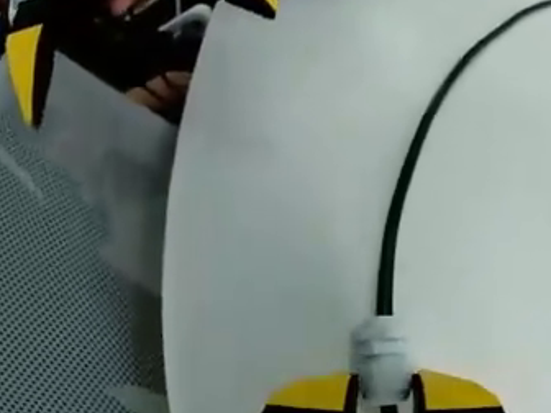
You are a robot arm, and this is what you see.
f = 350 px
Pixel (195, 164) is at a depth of 24.0 centimetres.
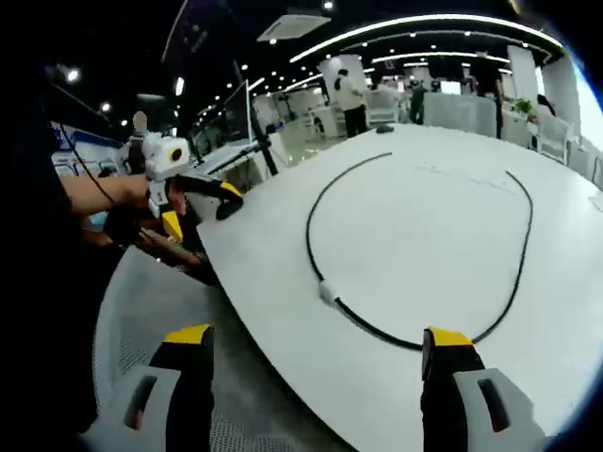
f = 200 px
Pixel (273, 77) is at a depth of 435.9 centimetres.
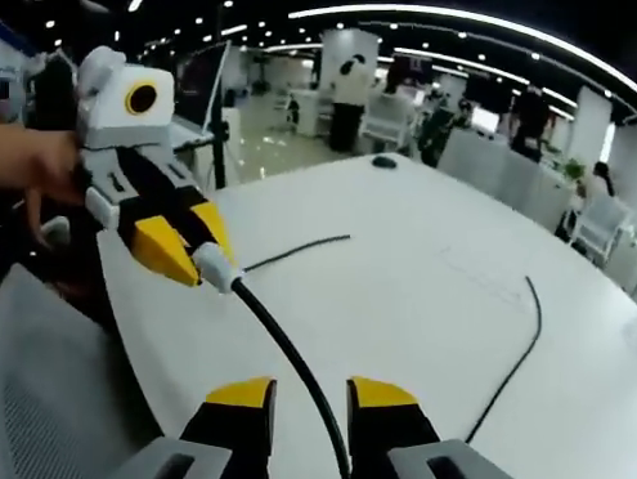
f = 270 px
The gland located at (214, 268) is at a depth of 13.5 centimetres.
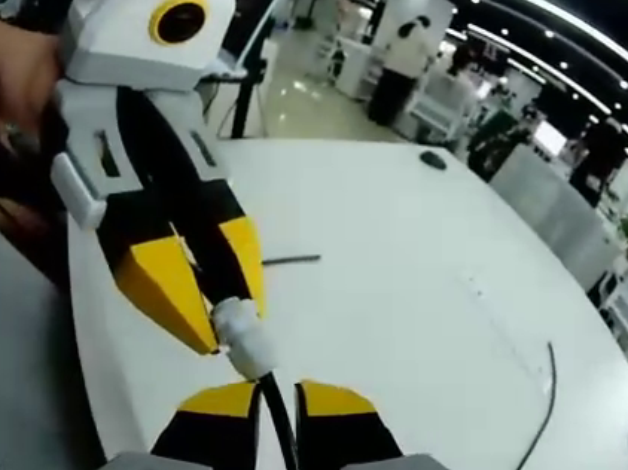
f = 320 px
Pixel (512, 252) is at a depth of 71.6 centimetres.
